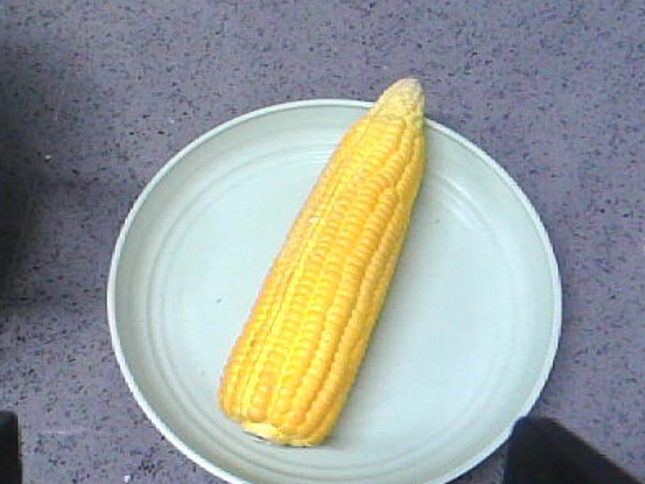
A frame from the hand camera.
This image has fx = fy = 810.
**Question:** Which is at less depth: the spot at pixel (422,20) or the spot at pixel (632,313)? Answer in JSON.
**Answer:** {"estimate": "spot at pixel (632,313)"}

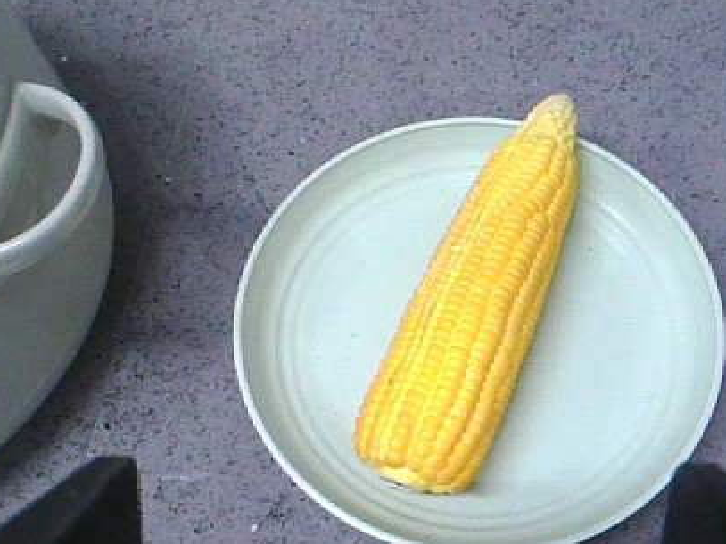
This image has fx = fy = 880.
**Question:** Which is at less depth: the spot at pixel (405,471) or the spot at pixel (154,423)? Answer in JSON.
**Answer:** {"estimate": "spot at pixel (405,471)"}

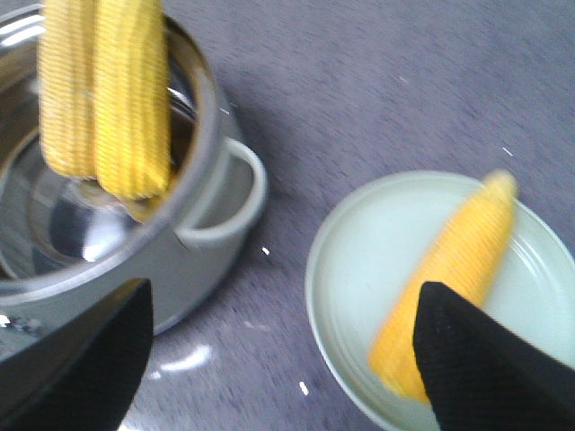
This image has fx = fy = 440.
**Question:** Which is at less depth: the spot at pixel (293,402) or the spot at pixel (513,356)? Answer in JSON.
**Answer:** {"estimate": "spot at pixel (513,356)"}

